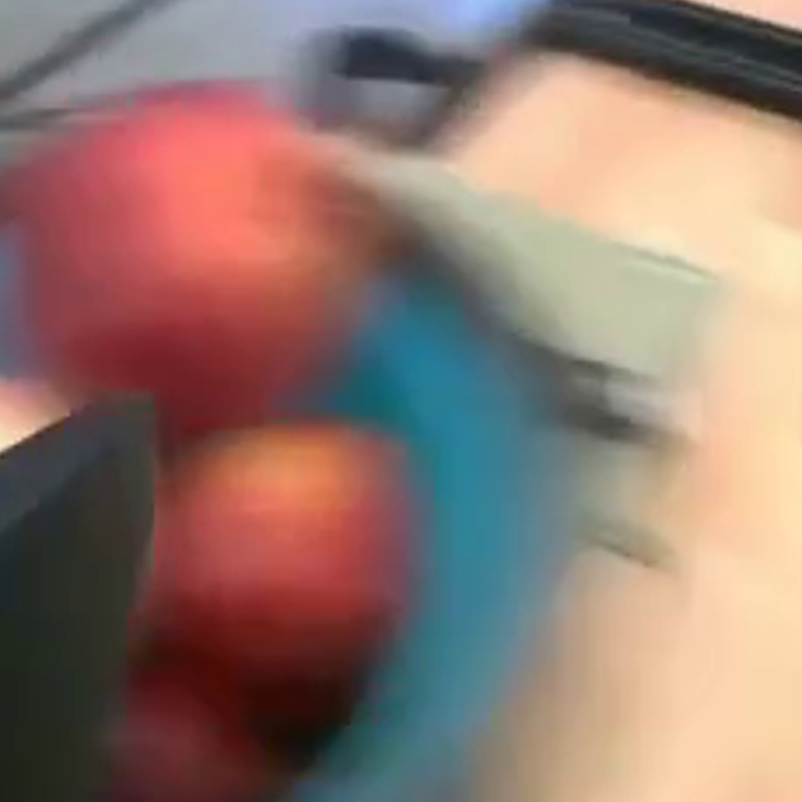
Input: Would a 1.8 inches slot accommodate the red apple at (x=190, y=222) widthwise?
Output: no
